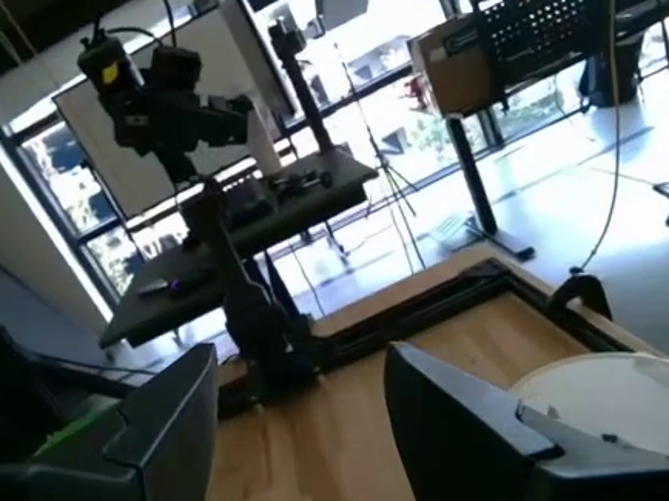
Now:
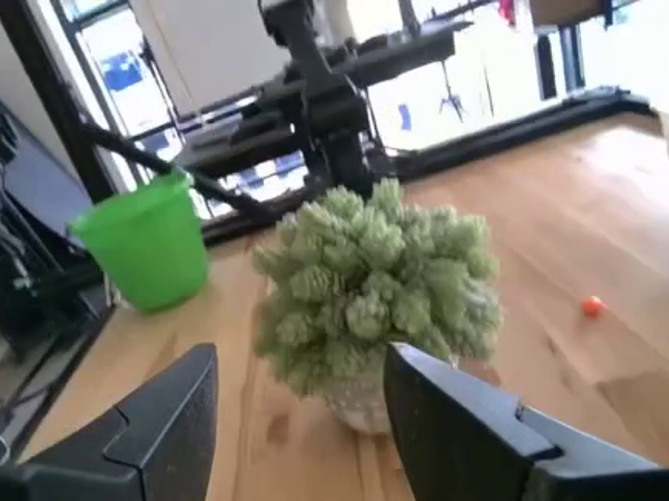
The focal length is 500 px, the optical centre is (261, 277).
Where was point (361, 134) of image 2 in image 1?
[284, 335]
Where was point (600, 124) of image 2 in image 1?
[489, 304]
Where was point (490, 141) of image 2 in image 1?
[400, 323]
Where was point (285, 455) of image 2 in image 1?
out of view
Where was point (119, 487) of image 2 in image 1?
on the gripper
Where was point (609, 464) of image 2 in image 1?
on the gripper
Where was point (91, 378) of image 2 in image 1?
out of view
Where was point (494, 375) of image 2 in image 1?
out of view
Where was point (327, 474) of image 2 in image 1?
out of view
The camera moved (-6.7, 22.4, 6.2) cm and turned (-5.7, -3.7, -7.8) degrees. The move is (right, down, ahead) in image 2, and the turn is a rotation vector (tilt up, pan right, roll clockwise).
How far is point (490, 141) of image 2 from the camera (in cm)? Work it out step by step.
Same point in image 1: (400, 323)
Lens distortion: small
Without the rotation = (400, 323) rotated by (5.7, 3.7, 7.8) degrees = (430, 295)
Parallax in y = 295 − 141 = 154 px
Pixels from centre = 295 − 277 = 18 px
Depth = (focal length × move down − pixels from centre × move ahead) / parallax = (500 × 22.4 − 18 × 6.2) / 154 = (11200 − 111.6) / 154 = 11088.4 / 154 = 72.0 cm
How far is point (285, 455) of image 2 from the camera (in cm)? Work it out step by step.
Same point in image 1: out of view, so can't triangulate
Depth ≈ 33.2 cm
